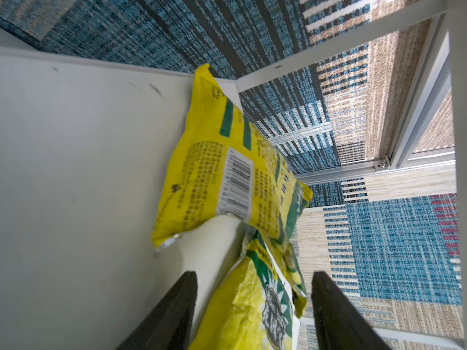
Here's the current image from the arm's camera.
hand-cam up/down offset from the gripper's centerline to the barcode located at <222, 170> = 0.046 m up.
the board located at <77, 151> from gripper fingertips = 0.089 m.
side shift to align with the barcode located at <222, 170> = 0.016 m to the left.
